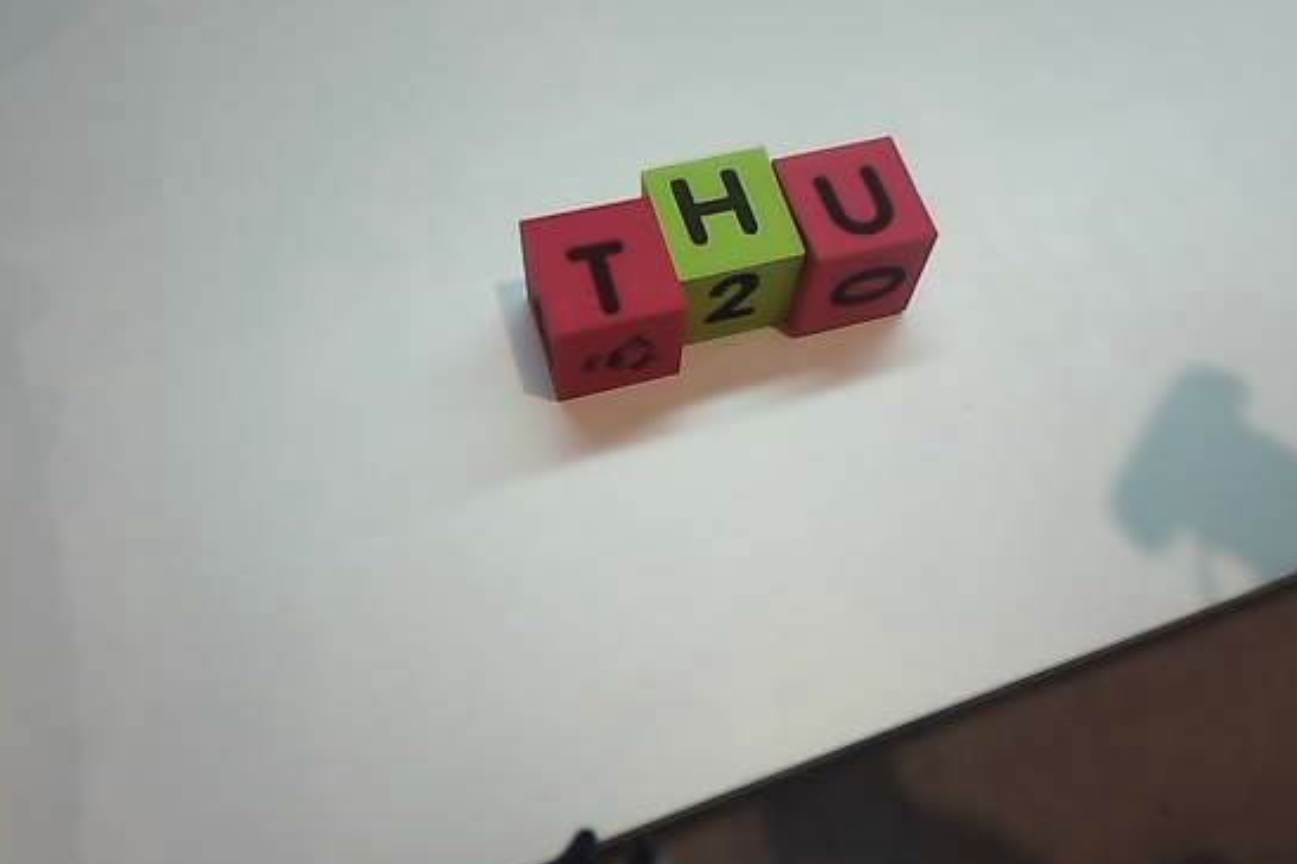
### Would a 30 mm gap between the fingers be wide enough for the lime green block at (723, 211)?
No.

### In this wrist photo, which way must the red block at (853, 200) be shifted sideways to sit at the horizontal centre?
left

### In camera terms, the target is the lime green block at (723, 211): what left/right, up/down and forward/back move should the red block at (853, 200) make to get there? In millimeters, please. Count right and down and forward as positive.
[-50, 6, -6]

